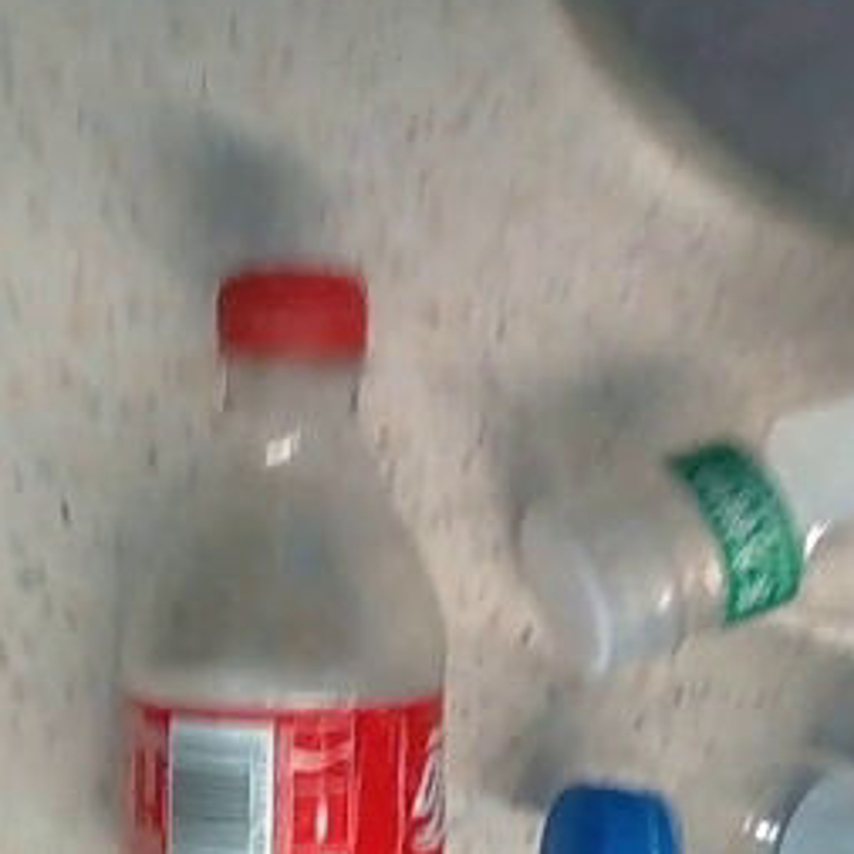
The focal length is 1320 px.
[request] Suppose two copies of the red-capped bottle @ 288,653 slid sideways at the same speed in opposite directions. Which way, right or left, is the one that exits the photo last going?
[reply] Right.
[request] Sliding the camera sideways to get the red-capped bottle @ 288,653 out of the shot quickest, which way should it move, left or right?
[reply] Right.
